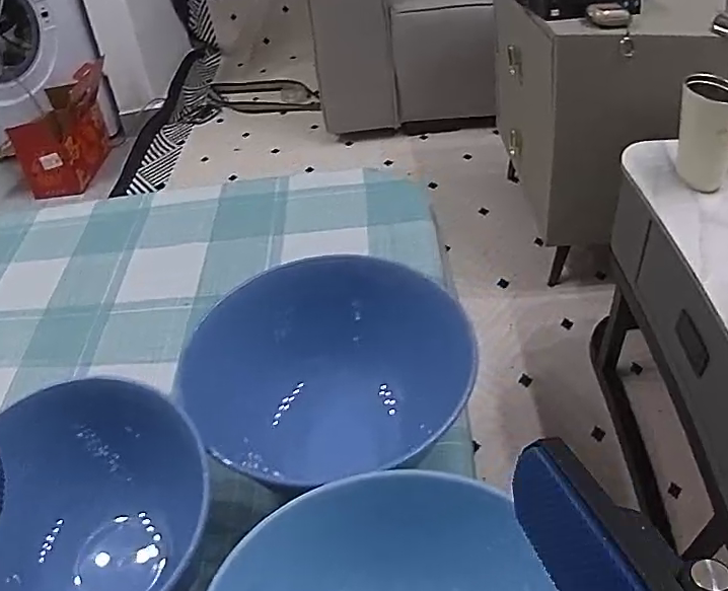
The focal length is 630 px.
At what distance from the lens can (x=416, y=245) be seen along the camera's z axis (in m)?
0.54

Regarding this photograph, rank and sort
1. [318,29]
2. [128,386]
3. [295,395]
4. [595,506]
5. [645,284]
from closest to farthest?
[595,506] < [128,386] < [295,395] < [645,284] < [318,29]

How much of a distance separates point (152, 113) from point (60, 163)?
35.4cm

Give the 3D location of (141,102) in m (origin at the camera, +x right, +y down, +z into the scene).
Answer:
(-0.662, -0.586, 1.733)

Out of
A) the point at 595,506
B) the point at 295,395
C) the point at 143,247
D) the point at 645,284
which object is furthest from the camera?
the point at 645,284

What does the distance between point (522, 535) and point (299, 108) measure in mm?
1664

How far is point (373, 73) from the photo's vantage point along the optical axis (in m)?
1.45

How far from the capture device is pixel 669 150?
784 mm

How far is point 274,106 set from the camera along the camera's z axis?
5.854ft

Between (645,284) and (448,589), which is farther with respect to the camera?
(645,284)

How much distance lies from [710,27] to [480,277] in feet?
2.03

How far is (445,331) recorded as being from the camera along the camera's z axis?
1.193ft

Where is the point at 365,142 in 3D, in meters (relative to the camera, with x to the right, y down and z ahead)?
(0.010, -0.395, 1.584)

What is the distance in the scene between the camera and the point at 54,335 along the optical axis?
1.632 ft

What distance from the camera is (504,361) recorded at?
101.0 centimetres

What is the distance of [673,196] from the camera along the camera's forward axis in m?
0.71

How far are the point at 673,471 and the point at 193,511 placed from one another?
30.38 inches

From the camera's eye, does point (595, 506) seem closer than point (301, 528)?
Yes

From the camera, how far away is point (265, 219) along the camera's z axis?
0.59m

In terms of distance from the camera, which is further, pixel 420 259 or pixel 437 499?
pixel 420 259

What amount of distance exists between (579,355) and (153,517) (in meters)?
0.82

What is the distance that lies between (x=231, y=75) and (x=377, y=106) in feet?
2.52

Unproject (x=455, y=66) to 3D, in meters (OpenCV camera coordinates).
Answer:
(0.234, -0.543, 1.419)
